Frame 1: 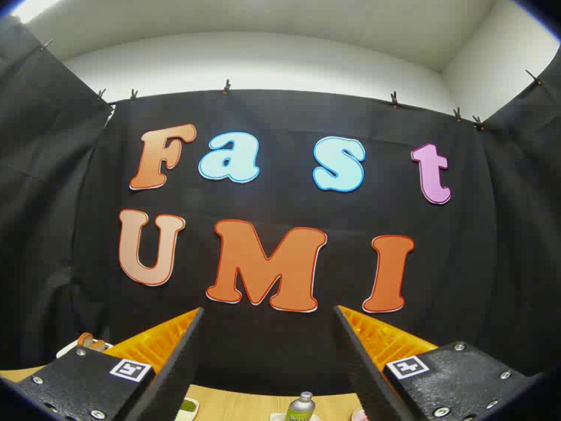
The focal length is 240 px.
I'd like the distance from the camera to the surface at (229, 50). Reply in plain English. Approximately 136.9 centimeters.
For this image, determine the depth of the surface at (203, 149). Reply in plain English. Looks like 87.6 centimeters.
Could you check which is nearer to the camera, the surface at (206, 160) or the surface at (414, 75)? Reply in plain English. Should be the surface at (206, 160).
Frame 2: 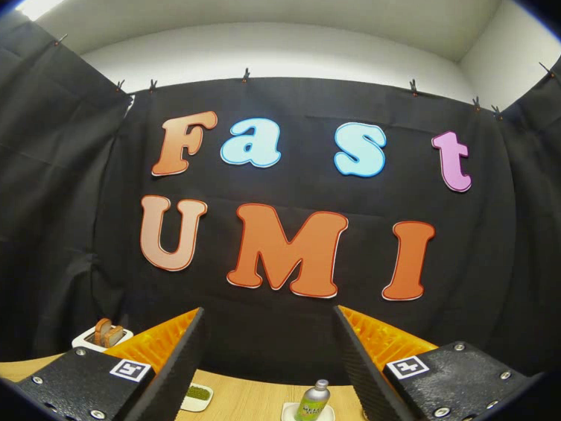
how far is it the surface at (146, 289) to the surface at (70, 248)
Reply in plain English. About 38.4 centimeters apart.
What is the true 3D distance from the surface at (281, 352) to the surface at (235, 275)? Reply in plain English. About 34.5 centimeters apart.
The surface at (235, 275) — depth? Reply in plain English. Roughly 75.8 centimeters from the viewpoint.
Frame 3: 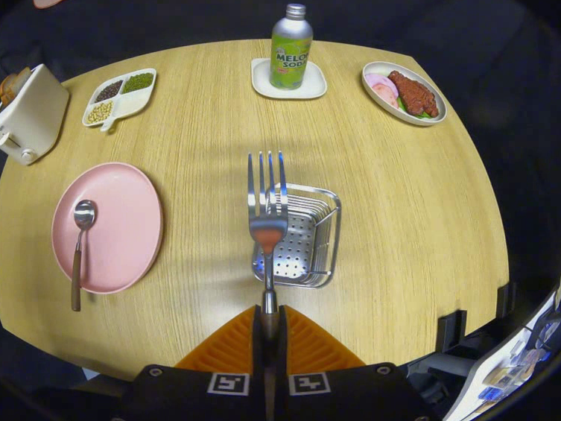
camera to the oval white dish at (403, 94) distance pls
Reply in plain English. The camera is 38.4 centimeters from the oval white dish at (403, 94).
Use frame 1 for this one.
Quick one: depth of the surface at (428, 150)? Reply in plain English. Estimated at 83.6 centimeters.
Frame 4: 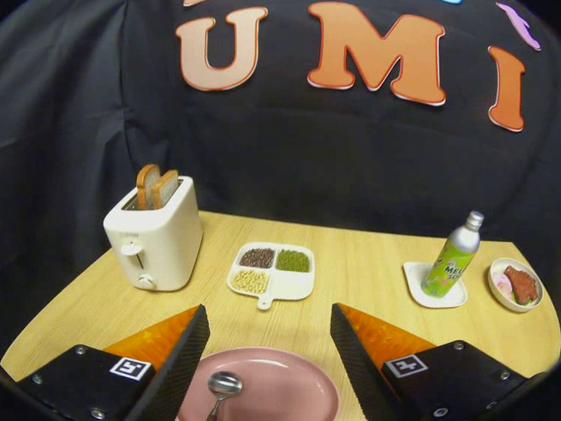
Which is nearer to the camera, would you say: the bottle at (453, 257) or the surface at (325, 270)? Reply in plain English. The bottle at (453, 257) is closer.
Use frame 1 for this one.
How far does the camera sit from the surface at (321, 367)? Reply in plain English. 63.4 centimeters from the camera.
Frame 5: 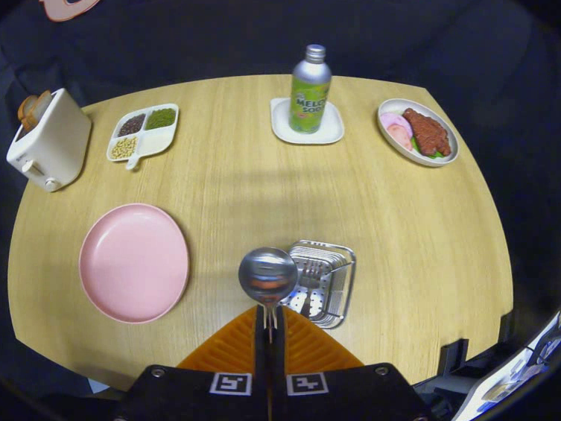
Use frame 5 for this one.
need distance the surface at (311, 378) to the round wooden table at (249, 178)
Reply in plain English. Around 36.3 centimeters, point to point.
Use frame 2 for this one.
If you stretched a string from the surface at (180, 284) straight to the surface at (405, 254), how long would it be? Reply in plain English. Roughly 77.7 centimeters.
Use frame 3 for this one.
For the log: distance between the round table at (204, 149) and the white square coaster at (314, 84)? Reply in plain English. Roughly 24.8 centimeters in a straight line.
